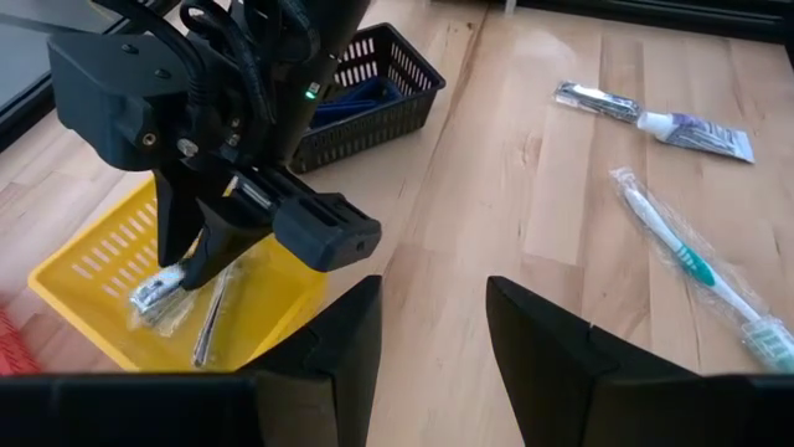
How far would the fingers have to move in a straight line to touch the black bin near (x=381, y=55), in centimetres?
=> Roughly 34.7 centimetres.
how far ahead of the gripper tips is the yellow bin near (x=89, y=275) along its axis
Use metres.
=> 0.140 metres along the approach axis.
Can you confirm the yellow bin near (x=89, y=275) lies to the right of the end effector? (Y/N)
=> N
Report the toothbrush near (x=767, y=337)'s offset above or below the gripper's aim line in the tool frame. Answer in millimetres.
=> The TCP, moving up or down in gripper coordinates to center on the toothbrush near (x=767, y=337), needs to go 100 millimetres down.
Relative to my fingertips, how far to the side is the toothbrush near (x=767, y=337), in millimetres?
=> Just about 229 millimetres right.
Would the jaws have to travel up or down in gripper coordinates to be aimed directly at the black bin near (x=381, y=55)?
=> In the gripper's frame, pointing straight at the black bin near (x=381, y=55) requires the gripper to move up.
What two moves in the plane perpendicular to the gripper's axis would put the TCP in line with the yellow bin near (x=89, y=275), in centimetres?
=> The gripper should go 21.7 centimetres left and 6.5 centimetres down.
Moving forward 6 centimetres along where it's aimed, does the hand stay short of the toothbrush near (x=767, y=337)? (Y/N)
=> Y
